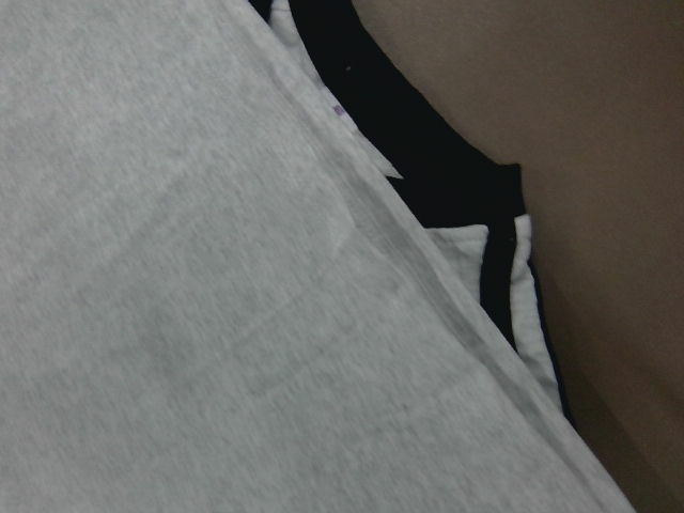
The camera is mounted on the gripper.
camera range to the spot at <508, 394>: 18.8 centimeters.
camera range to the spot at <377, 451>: 20.3 centimeters.
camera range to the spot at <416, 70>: 21.7 centimeters.
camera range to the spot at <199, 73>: 24.0 centimeters.
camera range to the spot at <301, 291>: 21.8 centimeters.
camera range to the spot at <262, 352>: 22.1 centimeters.
